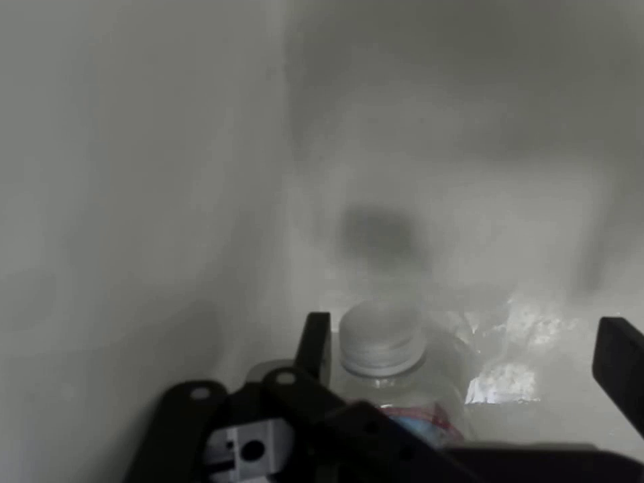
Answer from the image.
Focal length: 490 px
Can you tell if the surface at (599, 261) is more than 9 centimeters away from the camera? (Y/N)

Y

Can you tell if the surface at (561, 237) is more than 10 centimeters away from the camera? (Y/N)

Y

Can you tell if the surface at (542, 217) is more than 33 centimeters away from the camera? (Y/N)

N

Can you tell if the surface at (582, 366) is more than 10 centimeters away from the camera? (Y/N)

Y

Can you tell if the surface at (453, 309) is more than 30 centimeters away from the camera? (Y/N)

N

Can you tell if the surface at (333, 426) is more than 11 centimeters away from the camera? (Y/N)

N

